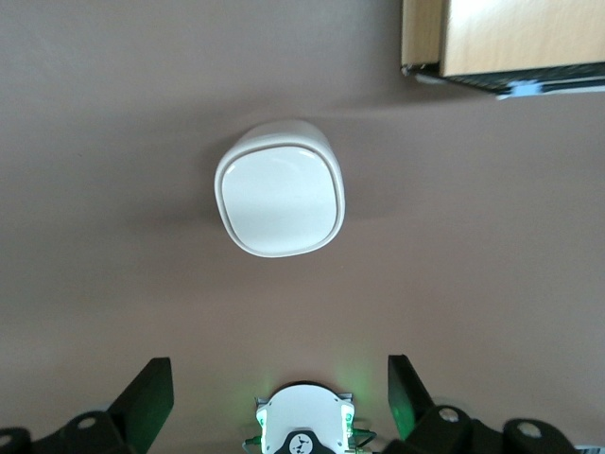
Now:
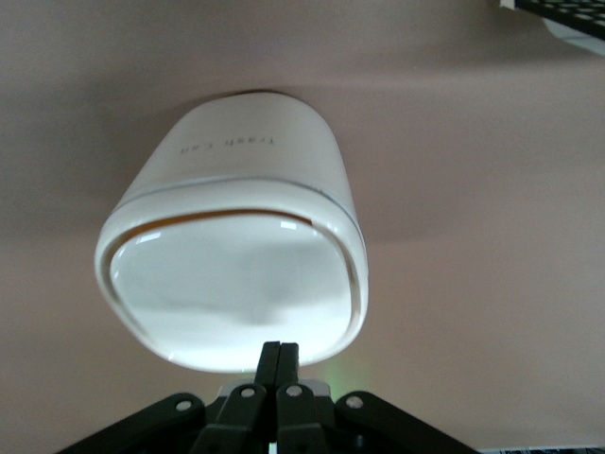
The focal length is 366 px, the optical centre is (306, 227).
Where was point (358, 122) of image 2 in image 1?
[338, 137]
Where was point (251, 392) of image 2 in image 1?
on the gripper
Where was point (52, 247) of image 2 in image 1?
[151, 225]
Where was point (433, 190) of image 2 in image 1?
[387, 179]
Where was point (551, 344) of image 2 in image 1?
[500, 311]
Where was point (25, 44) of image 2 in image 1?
[169, 101]
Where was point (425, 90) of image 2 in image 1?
[372, 118]
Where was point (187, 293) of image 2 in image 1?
[254, 192]
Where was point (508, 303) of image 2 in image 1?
[455, 269]
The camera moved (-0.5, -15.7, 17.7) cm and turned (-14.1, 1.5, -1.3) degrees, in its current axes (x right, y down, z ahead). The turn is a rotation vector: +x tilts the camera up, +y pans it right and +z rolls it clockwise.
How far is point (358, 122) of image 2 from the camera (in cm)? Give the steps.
Same point in image 1: (338, 137)
Lens distortion: small
Corrected for the turn = (338, 137) rotated by (14.1, -1.5, 1.3) degrees = (334, 34)
Disparity in y = 34 − 122 = -88 px
Pixels from centre = 34 − 227 = -193 px
Depth = (focal length × move down − pixels from centre × move ahead) ÷ disparity = (366 × (-15.7) − (-193) × 17.7) ÷ (-88) = (-5746.2 − (-3416.1)) ÷ (-88) = -2330.1 ÷ (-88) = 26.5 cm
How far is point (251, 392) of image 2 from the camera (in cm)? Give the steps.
Same point in image 1: it moves with the camera, so can't triangulate
Depth by eye ≈ 11.0 cm
